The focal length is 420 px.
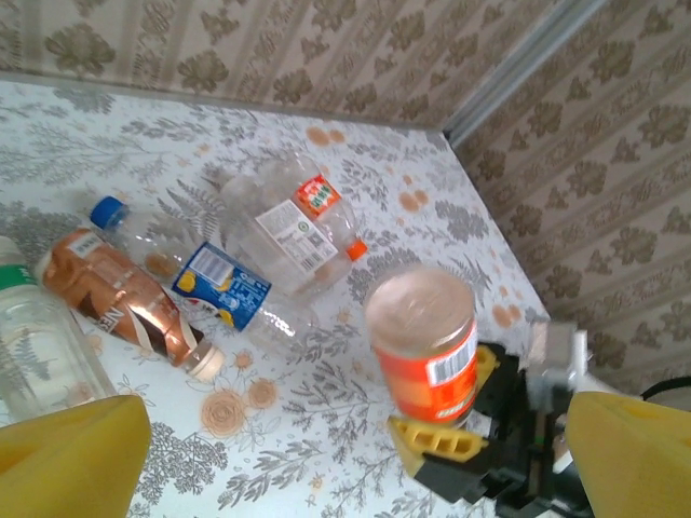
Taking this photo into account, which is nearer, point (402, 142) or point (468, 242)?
point (468, 242)

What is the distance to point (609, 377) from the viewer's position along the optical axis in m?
0.747

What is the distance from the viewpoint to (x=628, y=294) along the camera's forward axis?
70.9 cm

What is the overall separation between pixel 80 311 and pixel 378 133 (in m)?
0.568

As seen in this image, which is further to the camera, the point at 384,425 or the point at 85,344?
the point at 384,425

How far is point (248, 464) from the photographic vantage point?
0.372 metres

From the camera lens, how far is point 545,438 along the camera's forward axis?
0.826 ft

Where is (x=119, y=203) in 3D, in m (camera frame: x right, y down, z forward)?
(-0.207, -0.051, 0.377)

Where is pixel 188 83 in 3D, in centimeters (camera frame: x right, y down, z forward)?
(-22.0, -24.1, 57.1)

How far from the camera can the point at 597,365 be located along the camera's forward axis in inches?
29.92

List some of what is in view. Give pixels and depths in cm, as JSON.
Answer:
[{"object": "orange bottle", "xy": [423, 351], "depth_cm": 20.5}]

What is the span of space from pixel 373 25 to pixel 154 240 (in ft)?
1.425

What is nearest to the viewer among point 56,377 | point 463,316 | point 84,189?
point 463,316

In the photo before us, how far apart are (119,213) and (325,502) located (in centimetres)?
32.7

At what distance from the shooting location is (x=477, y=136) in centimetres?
91.0

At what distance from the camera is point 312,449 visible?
1.341 feet

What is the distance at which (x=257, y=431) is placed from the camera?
391mm

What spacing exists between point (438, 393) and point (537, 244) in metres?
0.690
